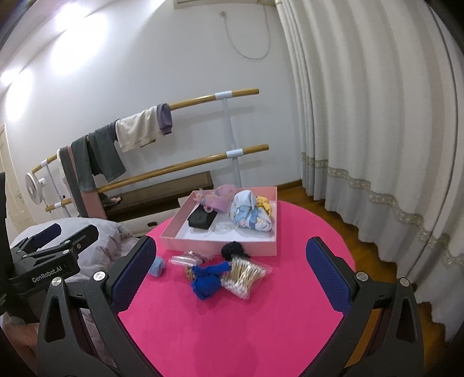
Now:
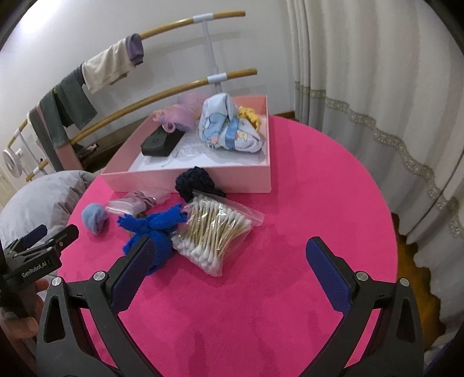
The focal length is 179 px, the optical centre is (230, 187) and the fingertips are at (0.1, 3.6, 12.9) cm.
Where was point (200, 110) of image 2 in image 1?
[231, 199]
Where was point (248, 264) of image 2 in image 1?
[263, 293]
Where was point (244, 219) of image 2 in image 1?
[261, 270]
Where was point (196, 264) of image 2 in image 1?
[234, 293]
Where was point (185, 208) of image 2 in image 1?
[229, 263]
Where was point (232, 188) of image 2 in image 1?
[253, 253]
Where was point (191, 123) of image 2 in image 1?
[225, 208]
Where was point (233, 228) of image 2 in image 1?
[256, 274]
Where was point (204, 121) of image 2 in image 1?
[235, 209]
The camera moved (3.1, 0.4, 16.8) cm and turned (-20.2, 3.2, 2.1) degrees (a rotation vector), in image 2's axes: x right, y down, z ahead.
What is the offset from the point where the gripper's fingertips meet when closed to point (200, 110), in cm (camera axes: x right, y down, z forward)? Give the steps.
Same point in image 1: (231, 199)
Lens distortion: too large to triangulate
Depth by eye ≈ 31.6 cm
Right of the camera ≈ -5.7 cm
Down from the camera ≈ -14.7 cm
Offset = (right, down, depth) − fingertips = (-5.7, -14.7, 31.6) − (0.1, 3.6, 12.9) = (-5.8, -18.3, 18.7) cm
Between the fingers? no
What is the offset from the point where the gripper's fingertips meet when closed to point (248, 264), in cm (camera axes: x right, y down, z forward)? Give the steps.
Same point in image 1: (263, 293)
Lens distortion: too large to triangulate
Depth by eye ≈ 17.2 cm
Right of the camera ≈ 1.8 cm
Down from the camera ≈ 7.9 cm
Offset = (right, down, depth) − fingertips = (1.8, 7.9, 17.2) − (0.1, 3.6, 12.9) = (1.7, 4.3, 4.3) cm
Between the fingers? no
